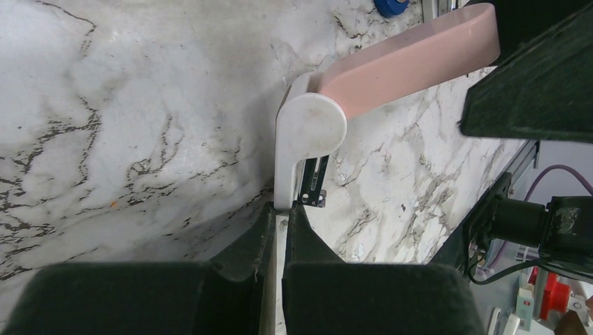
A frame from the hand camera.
what depth is the pink-and-white plastic block near (405, 63) at
[inches] A rough figure will do. Use a full sentence.
Answer: The pink-and-white plastic block near (405, 63) appears at a camera distance of 4 inches.
what depth is point (141, 250) at
[inches] A rough figure will do. Use a full sentence.
Answer: Point (141, 250) appears at a camera distance of 4 inches.
what depth is point (506, 86) at
[inches] A rough figure will do. Use a full sentence.
Answer: Point (506, 86) appears at a camera distance of 3 inches.
what depth is point (519, 155) at
[inches] A rough figure will do. Use a full sentence.
Answer: Point (519, 155) appears at a camera distance of 22 inches.
what depth is point (170, 26) at
[inches] A rough figure will do. Use a full sentence.
Answer: Point (170, 26) appears at a camera distance of 4 inches.
what depth is point (234, 257) at
[inches] A rough figure will do. Use a full sentence.
Answer: Point (234, 257) appears at a camera distance of 3 inches.
Depth reading at point (498, 220) in inches? A rough figure will do. Use a full sentence.
Answer: Point (498, 220) has a depth from the camera of 17 inches.
